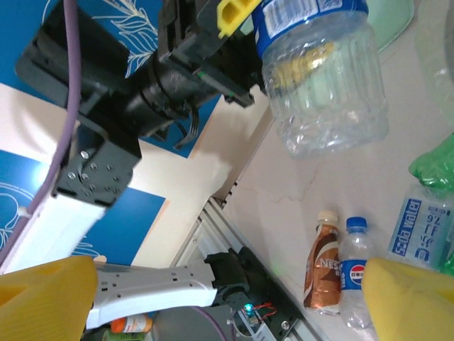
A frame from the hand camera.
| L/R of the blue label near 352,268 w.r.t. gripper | right |
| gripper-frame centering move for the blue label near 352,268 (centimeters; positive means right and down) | 18, 23 |
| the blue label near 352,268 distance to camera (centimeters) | 39 |
